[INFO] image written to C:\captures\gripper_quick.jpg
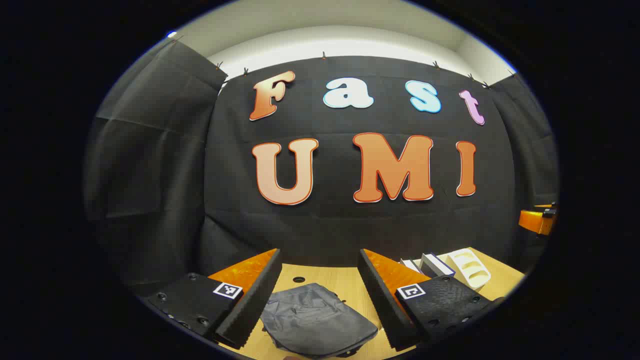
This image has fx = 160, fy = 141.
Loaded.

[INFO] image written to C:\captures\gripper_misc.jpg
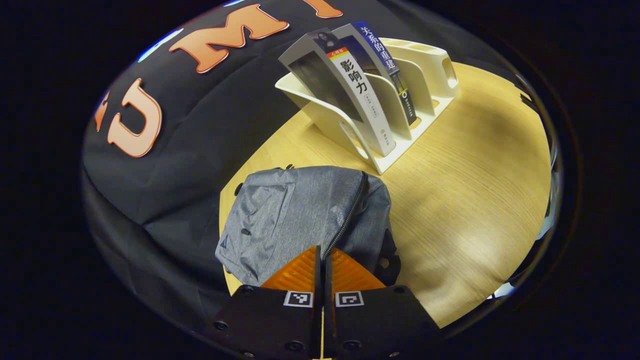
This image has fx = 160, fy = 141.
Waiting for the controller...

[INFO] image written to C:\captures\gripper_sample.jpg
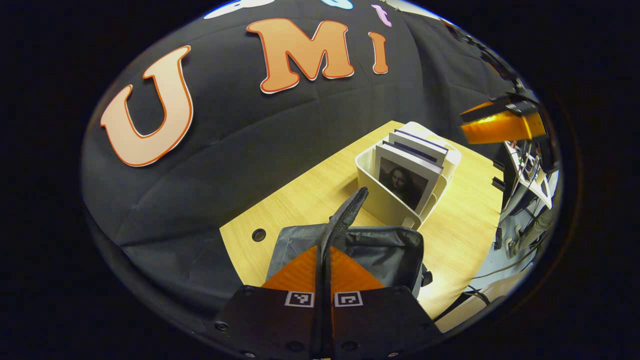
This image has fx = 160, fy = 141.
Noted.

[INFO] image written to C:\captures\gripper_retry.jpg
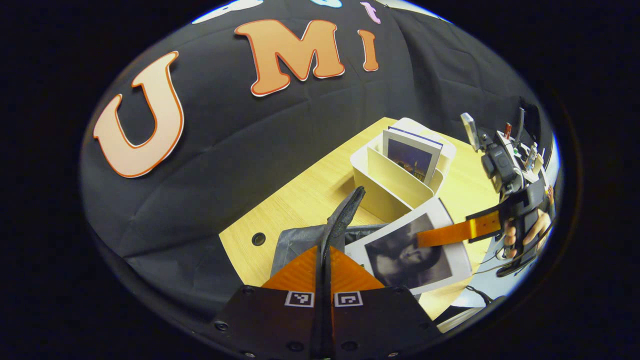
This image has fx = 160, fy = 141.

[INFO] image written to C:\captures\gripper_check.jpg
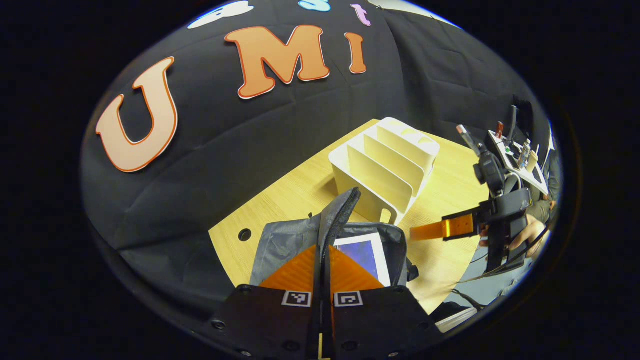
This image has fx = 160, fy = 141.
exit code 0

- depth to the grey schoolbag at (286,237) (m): 0.422
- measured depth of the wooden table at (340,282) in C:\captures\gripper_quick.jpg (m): 0.564
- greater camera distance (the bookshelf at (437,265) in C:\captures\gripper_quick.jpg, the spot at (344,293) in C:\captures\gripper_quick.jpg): spot at (344,293) in C:\captures\gripper_quick.jpg
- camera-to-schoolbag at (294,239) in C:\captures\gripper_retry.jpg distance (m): 0.425
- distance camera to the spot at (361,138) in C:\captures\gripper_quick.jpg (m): 0.650
